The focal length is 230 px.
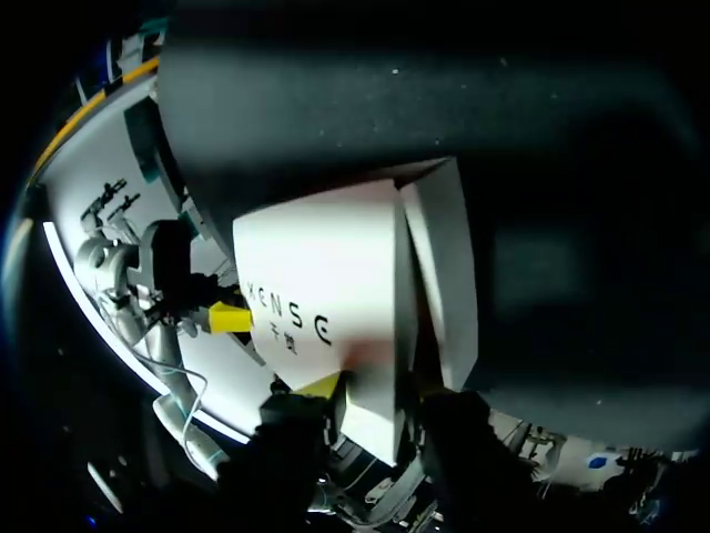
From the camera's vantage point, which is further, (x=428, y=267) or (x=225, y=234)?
(x=225, y=234)

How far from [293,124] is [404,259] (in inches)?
4.81

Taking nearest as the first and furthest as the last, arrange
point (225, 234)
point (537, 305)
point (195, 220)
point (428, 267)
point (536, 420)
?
point (428, 267) < point (537, 305) < point (536, 420) < point (225, 234) < point (195, 220)

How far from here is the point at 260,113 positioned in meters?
0.13

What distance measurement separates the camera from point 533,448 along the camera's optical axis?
1546 mm

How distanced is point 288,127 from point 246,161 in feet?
0.31

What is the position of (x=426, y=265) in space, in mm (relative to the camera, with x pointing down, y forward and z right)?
(-7, 78, 19)

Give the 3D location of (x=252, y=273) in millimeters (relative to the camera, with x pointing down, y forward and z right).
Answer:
(-9, 169, -95)

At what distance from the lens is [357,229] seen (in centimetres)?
8.0

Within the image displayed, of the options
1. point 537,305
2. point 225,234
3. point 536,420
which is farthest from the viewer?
point 225,234

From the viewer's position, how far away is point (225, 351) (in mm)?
2757

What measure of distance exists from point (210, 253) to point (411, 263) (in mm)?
3125

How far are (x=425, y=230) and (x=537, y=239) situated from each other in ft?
0.18

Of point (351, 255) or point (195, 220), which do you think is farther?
point (195, 220)

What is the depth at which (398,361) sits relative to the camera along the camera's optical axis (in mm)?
93

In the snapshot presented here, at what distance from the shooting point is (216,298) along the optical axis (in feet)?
0.76

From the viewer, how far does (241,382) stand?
292.8cm

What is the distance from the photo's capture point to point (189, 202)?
190.7cm

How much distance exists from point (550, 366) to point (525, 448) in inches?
104.47

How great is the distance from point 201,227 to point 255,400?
274.6cm

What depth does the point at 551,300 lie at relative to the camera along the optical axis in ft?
0.30

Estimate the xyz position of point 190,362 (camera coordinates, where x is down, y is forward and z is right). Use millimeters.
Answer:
(1024, 2264, -2396)

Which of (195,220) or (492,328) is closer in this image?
(492,328)
